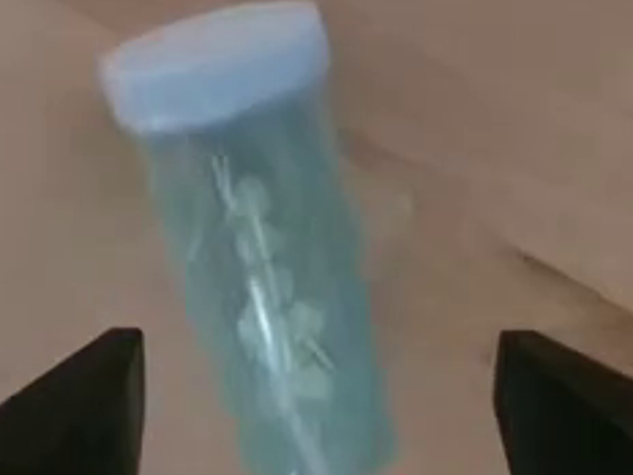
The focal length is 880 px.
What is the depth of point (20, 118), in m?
0.121
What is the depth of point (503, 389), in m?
0.102
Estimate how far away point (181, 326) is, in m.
0.135
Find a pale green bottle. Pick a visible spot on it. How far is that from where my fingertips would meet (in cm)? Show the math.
Where the fingertips would meet: at (329, 359), depth ≈ 10.9 cm
Pale green bottle: at (266, 266), depth ≈ 12.1 cm
Forward = object depth − fingertip depth = 12.1 − 10.9 = 1.2 cm
Right of the fingertips ≈ -0.8 cm
Down from the fingertips ≈ -1.1 cm
Straight-line distance = √(forward² + right² + down²) = √(1.2² + (-0.8)² + (-1.1)²) = 1.8 cm
